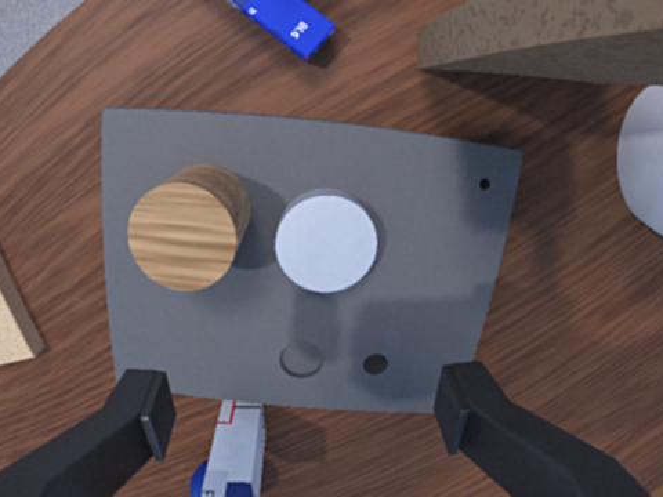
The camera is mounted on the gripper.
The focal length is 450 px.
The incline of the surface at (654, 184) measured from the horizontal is 87 deg.
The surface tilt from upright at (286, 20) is 90 deg.
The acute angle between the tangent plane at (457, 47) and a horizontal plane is 90 deg.
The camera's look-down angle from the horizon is 71 deg.
